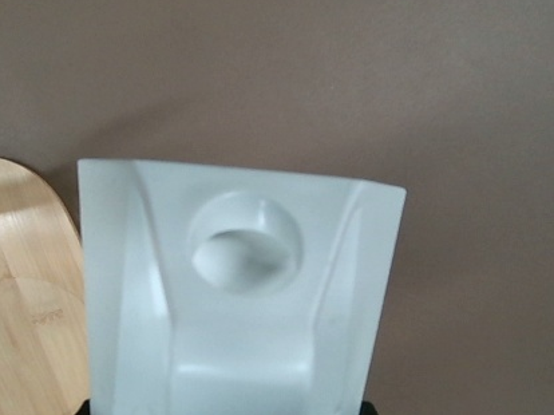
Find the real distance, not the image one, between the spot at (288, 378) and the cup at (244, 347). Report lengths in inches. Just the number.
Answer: 0.4
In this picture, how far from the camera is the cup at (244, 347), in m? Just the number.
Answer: 0.098
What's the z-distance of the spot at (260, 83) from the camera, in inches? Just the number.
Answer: 16.3
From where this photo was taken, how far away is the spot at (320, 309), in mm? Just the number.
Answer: 106
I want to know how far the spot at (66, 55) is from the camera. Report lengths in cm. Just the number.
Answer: 38.3
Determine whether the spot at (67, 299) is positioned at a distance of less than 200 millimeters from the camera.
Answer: no
